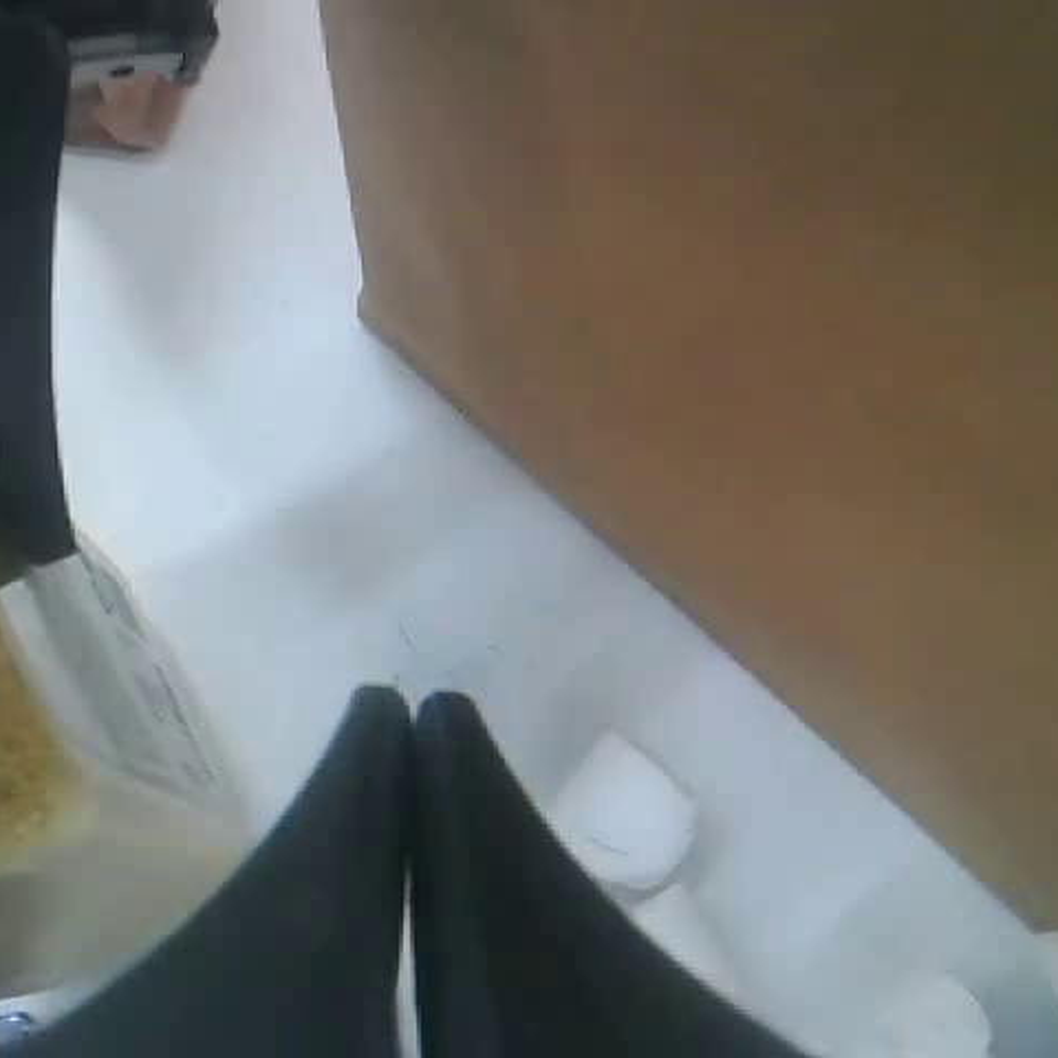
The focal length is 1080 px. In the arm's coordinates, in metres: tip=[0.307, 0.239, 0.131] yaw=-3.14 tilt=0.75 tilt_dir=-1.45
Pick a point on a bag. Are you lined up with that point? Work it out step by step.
Bag: at (748, 331)
Spot straight below the gripper: (457, 846)
Gap right in the picture ≈ 0.044 m
Gap up in the picture ≈ 0.060 m
Picture right, in the arm's axes = (cos(yaw), sin(yaw)) = (cos(-3.14), sin(-3.14)) = (-1.000, -0.002)
Picture up, in the arm's axes = (-sin(yaw), cos(yaw)) = (0.002, -1.000)
Move = gap right × picture right + gap up × picture up = 0.044 × (-1.000, -0.002) + 0.060 × (0.002, -1.000) = (-0.044, -0.060) m
New position = tip + move = (0.307, 0.239) + (-0.044, -0.060) = (0.263, 0.179) m
Length of the move = √((-0.044)² + (-0.060)²) = 0.074 m
Lined up (within 0.02 m)? 0.074 ≥ 0.02, so no
